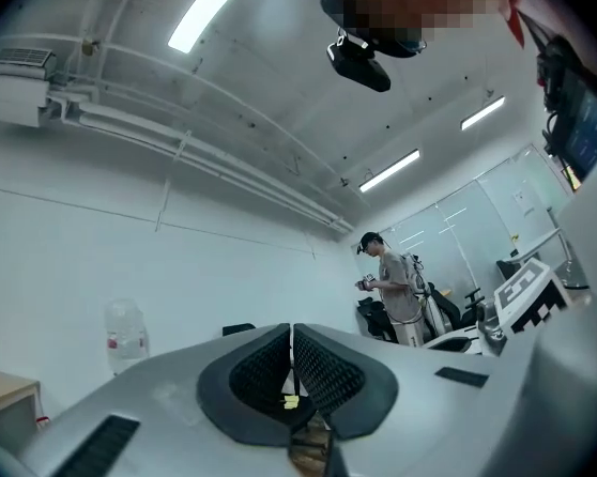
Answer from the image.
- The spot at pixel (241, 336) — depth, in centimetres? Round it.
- ~9cm.
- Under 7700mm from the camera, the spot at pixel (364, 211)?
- Yes.
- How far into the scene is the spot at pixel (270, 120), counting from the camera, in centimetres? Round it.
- ~149cm.
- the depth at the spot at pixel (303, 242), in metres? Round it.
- ~2.95m.
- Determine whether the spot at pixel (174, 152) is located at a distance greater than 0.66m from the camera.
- Yes.
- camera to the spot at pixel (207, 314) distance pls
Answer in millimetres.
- ~1203mm.
